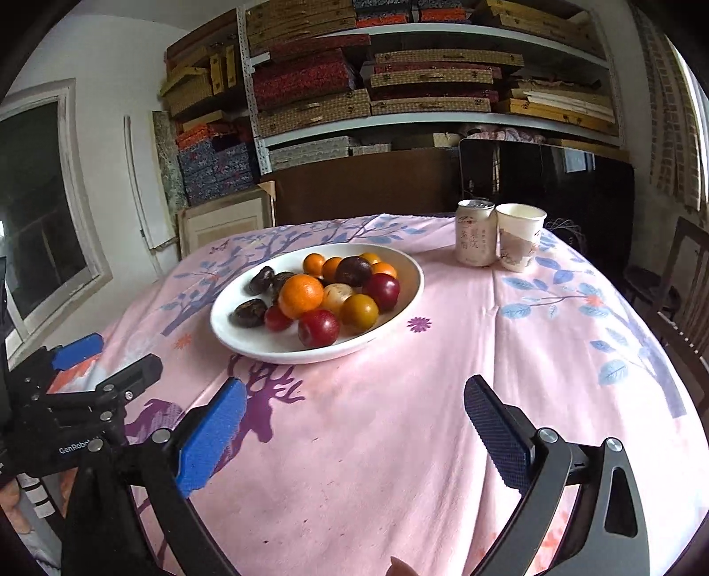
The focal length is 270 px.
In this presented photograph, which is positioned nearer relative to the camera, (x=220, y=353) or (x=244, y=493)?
(x=244, y=493)

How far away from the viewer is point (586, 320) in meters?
0.216

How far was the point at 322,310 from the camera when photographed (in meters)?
0.249

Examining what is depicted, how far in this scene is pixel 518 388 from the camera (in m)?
0.185

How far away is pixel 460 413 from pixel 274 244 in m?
0.515

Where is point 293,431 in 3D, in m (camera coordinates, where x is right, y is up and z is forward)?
(-0.049, -0.101, 0.192)

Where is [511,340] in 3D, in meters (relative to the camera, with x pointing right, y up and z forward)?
(0.150, -0.037, 0.233)

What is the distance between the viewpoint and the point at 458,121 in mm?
938

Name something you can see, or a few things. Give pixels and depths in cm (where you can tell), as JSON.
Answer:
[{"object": "white plate", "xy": [412, 284]}, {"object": "paper cup", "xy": [520, 237], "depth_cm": 30.6}, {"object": "drink can", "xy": [476, 233], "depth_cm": 34.4}]

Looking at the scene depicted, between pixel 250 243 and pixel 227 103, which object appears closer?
pixel 250 243

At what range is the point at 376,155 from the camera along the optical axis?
3.509 feet

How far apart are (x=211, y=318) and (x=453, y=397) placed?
0.852 feet

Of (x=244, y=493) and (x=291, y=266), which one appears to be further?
(x=291, y=266)

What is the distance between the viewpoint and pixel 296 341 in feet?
0.898

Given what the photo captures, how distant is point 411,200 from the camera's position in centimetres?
111.6

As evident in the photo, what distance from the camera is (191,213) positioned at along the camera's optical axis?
4.230 feet

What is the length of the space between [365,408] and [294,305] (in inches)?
4.59

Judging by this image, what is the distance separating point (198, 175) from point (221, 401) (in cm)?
170.1
